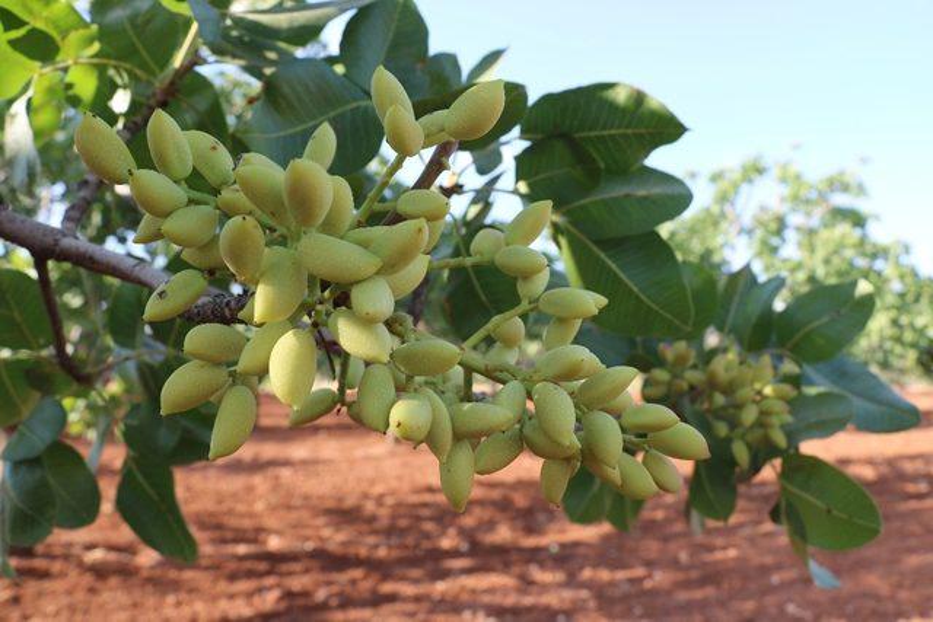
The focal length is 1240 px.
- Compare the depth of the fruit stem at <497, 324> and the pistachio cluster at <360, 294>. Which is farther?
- The fruit stem, it's more distant.
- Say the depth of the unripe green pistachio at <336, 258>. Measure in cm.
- Maybe 31.8 centimetres.
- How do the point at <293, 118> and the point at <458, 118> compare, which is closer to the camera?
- The nearer one is the point at <458, 118>.
